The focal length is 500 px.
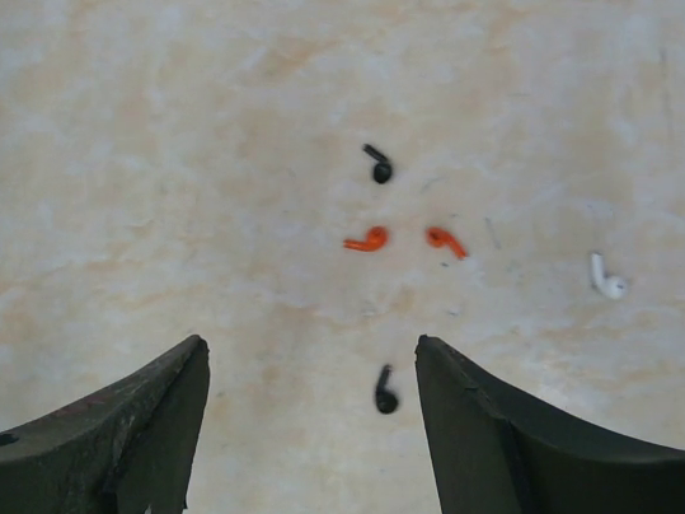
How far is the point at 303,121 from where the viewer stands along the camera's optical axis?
0.382m

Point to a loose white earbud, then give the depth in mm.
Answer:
(611, 288), 330 mm

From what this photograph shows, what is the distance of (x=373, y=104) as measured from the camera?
0.374 metres

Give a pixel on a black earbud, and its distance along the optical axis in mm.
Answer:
(385,391), 345 mm

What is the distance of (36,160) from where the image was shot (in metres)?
0.420

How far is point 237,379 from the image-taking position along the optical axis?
0.367 meters

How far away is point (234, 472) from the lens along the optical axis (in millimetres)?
359

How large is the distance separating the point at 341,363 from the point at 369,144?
0.160 m

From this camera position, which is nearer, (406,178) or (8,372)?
(406,178)

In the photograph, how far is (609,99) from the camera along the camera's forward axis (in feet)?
1.136

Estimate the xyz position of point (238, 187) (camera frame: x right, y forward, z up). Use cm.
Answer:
(-8.0, 38.5, 5.3)

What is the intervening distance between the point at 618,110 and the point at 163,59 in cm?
34.6

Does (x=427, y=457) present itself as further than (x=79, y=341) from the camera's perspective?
No

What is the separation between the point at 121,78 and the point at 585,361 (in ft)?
1.369

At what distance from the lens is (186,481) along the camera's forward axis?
0.120 meters

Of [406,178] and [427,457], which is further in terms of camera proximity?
[406,178]

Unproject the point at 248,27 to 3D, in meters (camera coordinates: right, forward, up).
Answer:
(-0.075, 0.399, 0.182)

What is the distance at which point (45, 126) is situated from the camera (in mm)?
422

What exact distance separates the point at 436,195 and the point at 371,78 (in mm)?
102
